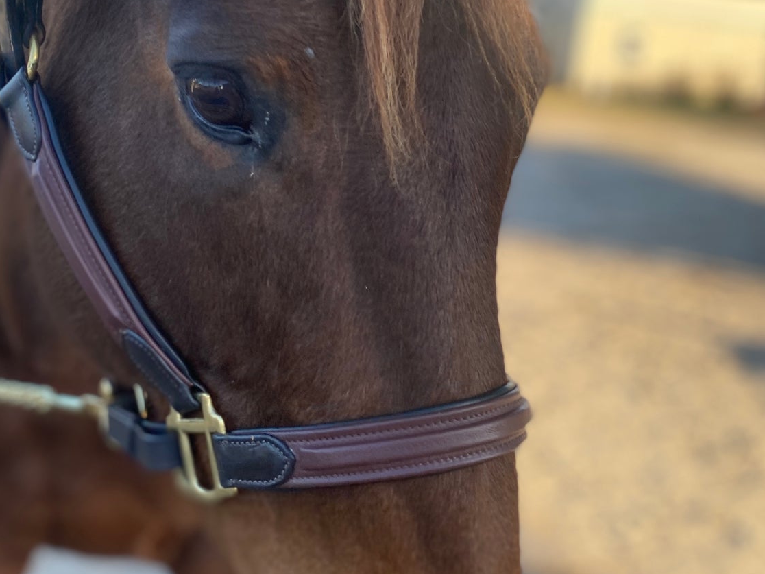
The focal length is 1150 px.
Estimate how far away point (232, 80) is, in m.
0.497
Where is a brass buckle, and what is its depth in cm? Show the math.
Position in the image: (188, 457)
Opposite edges: (197, 394), (204, 503)
Apparent span = √((204 - 197)² + (503 - 394)²) = 109 px
Physical span ≈ 5.3 cm
Distance from the camera = focal length × physical span / apparent span = 1150 × 5.3 / 109 = 55.9 cm
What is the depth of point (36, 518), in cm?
84.7
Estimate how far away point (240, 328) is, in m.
0.527
